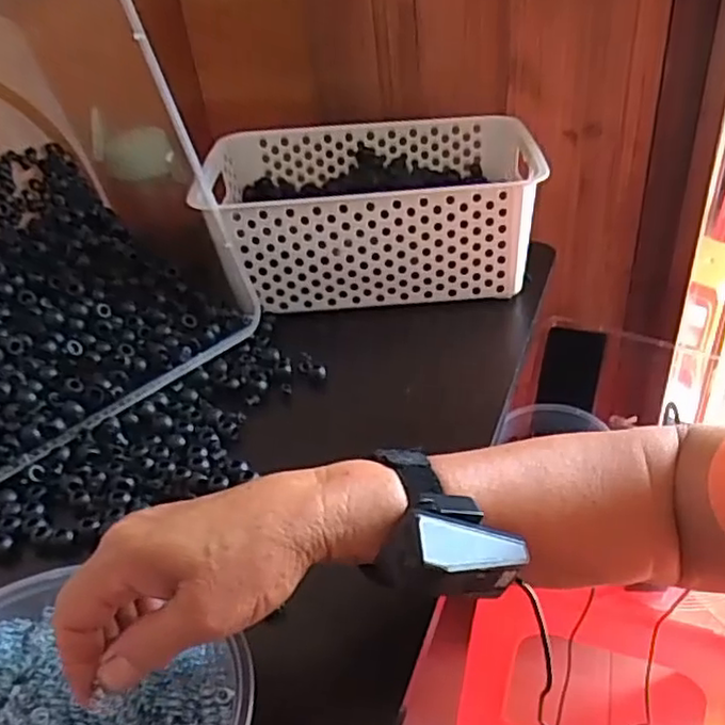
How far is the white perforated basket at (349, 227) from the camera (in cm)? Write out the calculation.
Opposite edges: (211, 195), (549, 170)
True size ≈ 33.1 cm
Size in the image = √((549 − 211)² + (195 − 170)²) = 339 px
Focal length ≈ 700 px
Distance from the camera = focal length × true size / size in the image = 700 × 33.1 / 339 = 68.3 cm
